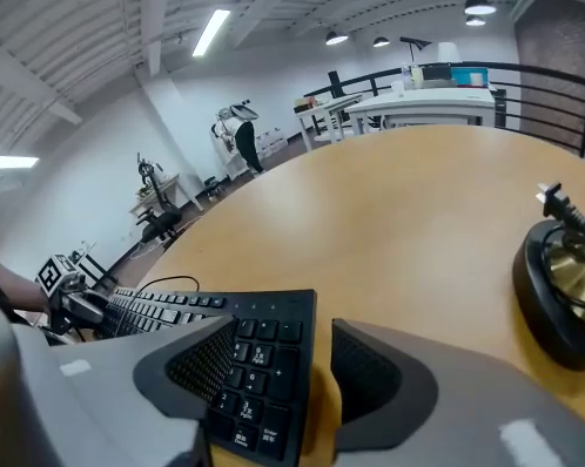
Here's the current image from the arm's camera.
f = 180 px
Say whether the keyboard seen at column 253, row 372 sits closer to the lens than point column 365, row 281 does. Yes.
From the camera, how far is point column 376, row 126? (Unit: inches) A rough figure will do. 95 inches.
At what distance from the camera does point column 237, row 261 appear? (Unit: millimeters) 253 millimeters.
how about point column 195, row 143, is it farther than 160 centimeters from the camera Yes.
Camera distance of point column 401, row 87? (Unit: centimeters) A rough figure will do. 106 centimeters.
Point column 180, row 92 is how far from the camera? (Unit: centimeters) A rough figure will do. 266 centimeters.
